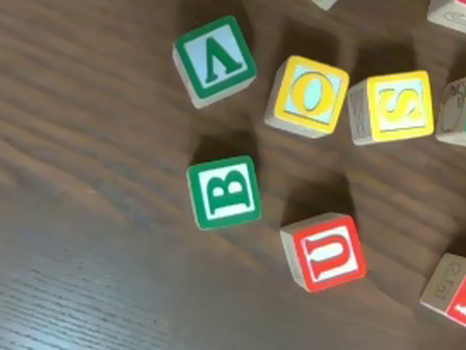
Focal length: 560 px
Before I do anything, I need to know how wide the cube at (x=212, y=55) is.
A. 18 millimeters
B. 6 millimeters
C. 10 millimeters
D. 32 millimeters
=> D. 32 millimeters
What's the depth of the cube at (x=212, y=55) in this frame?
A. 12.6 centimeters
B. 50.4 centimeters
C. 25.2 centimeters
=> C. 25.2 centimeters
